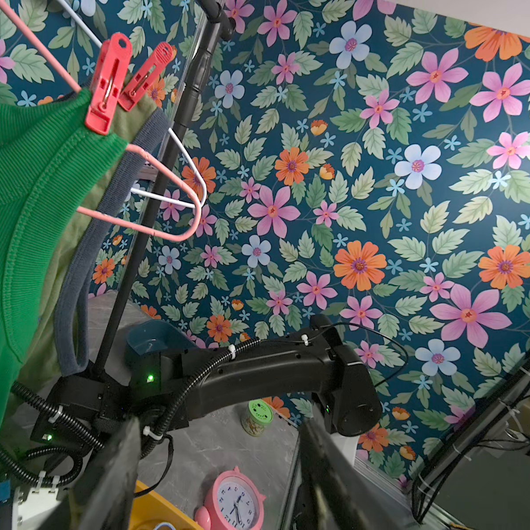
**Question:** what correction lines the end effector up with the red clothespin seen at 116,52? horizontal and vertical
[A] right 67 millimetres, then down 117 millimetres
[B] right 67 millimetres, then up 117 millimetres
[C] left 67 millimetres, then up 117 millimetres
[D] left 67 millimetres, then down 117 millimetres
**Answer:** C

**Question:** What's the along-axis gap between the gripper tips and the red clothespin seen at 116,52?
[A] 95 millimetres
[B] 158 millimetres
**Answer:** B

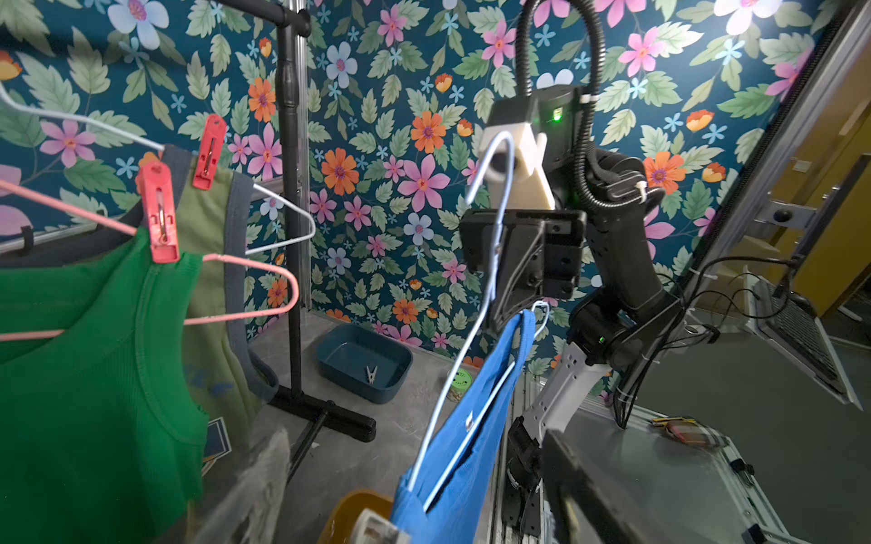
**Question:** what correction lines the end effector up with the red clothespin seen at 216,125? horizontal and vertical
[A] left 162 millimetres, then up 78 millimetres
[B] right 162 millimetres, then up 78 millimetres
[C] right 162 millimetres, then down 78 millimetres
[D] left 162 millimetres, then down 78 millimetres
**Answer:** A

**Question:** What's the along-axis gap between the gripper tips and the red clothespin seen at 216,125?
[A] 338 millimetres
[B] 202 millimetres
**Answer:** B

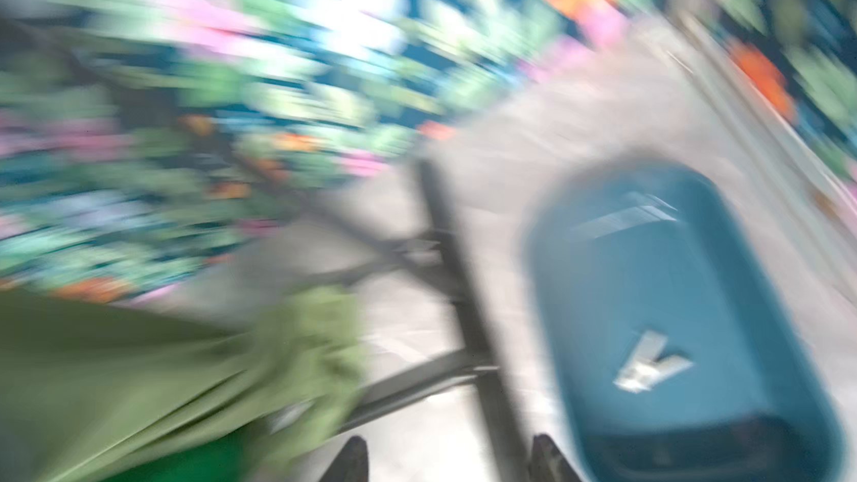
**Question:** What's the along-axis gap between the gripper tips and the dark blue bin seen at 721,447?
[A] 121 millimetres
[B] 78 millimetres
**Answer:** A

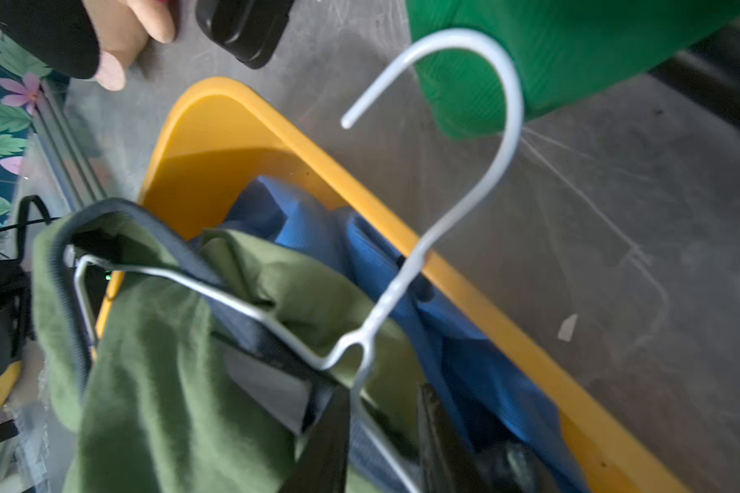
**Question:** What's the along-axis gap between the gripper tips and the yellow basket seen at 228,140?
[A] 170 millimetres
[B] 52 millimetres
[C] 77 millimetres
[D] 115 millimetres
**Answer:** D

